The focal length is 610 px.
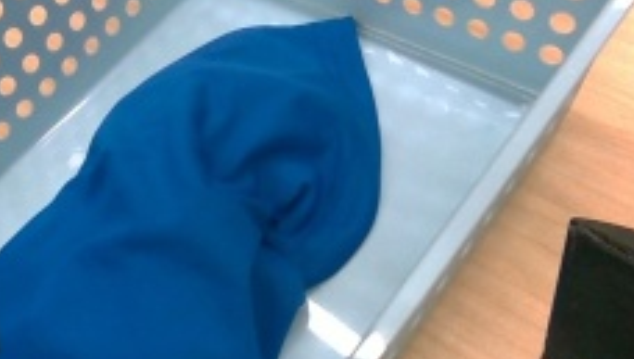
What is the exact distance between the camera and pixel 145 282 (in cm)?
19.4

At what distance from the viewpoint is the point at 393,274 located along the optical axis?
0.230 m

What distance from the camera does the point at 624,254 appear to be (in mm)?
86

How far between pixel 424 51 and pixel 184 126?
0.122 m

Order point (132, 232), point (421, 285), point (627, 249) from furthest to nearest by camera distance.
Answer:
point (132, 232), point (421, 285), point (627, 249)

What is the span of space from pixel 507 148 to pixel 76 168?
19.1 cm

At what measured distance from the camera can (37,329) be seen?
197 mm

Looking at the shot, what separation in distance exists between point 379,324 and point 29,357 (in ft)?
0.434

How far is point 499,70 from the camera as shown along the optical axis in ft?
0.879

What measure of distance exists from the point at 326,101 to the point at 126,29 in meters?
0.120

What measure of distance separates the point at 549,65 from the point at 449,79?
40 millimetres

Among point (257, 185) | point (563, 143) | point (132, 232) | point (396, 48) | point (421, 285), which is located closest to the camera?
point (421, 285)

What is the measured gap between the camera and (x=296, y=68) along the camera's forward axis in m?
0.258

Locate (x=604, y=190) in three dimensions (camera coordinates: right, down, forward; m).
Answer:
(0.104, 0.004, 0.243)

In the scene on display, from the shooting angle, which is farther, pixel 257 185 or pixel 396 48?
pixel 396 48

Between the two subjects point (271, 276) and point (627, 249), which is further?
point (271, 276)

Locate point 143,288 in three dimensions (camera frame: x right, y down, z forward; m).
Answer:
(-0.058, 0.036, 0.193)

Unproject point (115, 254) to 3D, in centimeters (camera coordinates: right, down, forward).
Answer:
(-6.9, 2.6, 19.8)

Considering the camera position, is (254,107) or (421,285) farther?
(254,107)

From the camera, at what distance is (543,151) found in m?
0.254

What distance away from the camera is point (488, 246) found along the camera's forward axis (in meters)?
0.234

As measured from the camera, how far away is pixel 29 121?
266 mm

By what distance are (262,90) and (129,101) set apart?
55 mm
